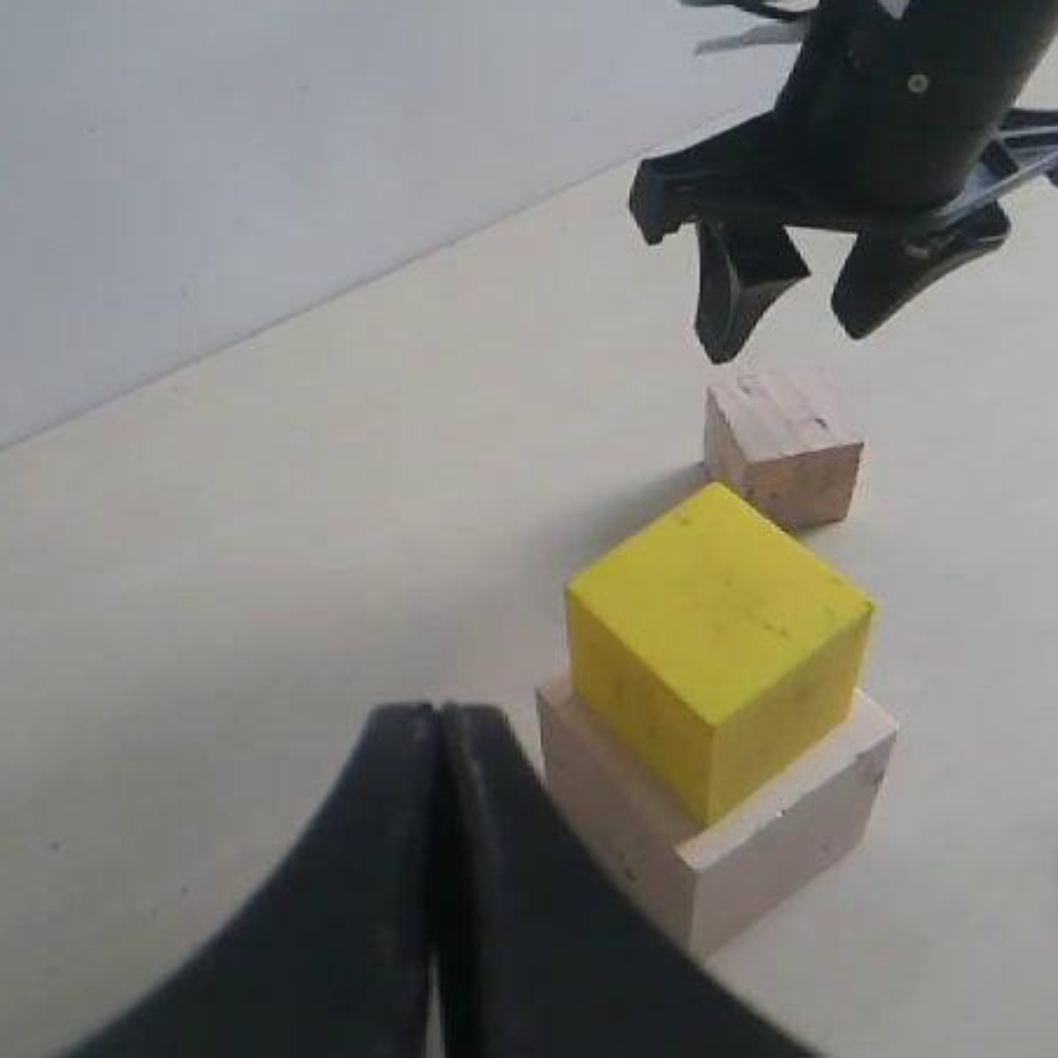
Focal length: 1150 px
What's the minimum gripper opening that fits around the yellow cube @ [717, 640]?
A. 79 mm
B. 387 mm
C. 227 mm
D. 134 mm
A
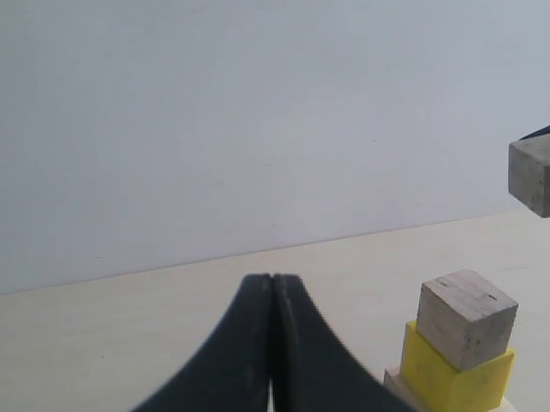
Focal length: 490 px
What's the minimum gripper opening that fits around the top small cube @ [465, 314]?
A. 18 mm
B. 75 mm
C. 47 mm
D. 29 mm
B
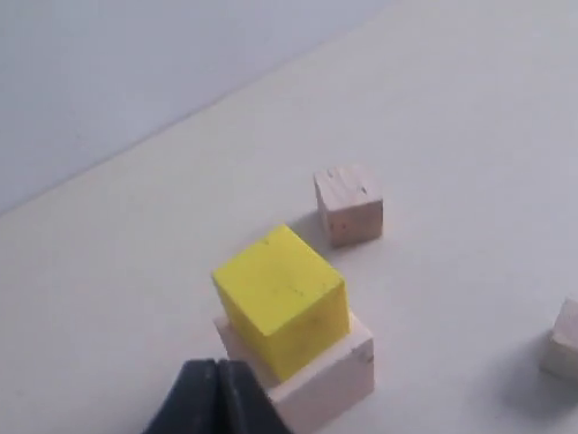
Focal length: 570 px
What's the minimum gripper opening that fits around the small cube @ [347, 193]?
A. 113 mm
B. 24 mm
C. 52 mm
C
